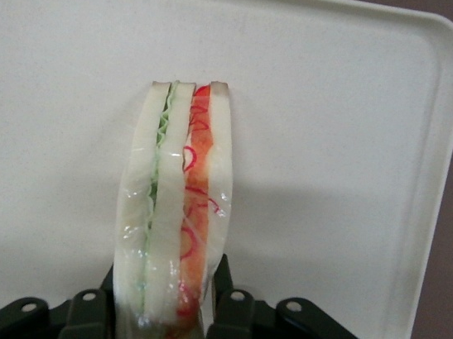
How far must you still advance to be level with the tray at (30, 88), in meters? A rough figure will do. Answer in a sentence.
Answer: The along-axis distance from the fingertips to the tray at (30, 88) works out to 0.05 m.
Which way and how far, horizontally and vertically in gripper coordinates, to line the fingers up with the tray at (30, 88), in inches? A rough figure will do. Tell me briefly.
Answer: Move 4 in left and 4 in up.
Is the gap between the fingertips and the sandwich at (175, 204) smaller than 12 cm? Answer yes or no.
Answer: Yes
